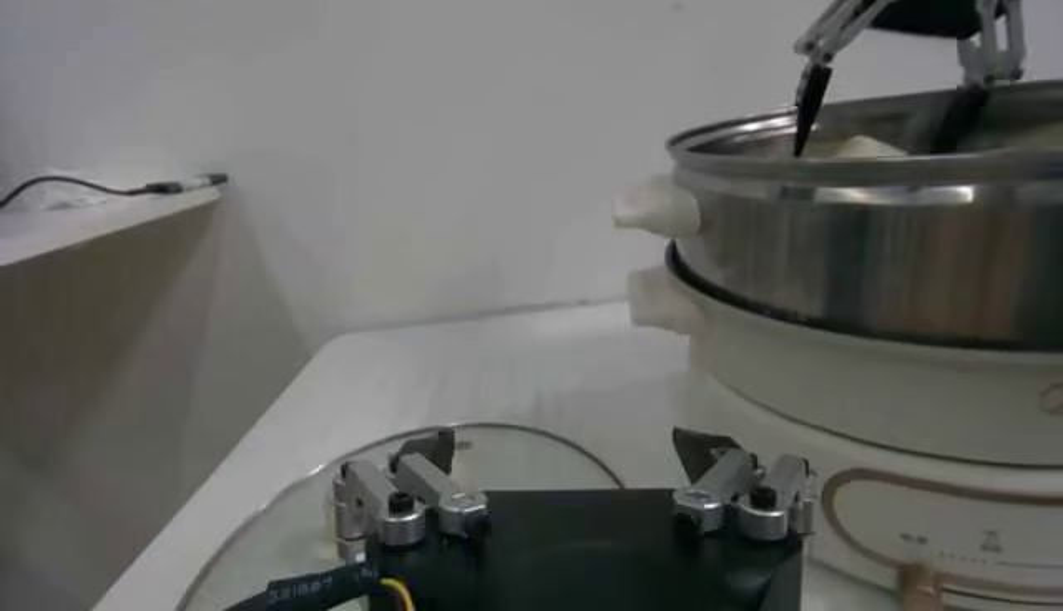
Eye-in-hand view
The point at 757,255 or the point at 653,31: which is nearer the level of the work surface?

The point at 757,255.

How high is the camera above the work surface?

About 0.260 metres.

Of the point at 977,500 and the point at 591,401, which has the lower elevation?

The point at 591,401.

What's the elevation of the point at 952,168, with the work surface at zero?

About 0.217 metres.

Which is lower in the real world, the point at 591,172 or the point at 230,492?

The point at 230,492.

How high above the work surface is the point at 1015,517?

About 0.071 metres.

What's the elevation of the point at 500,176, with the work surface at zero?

About 0.171 metres.

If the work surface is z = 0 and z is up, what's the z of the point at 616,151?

About 0.182 metres.

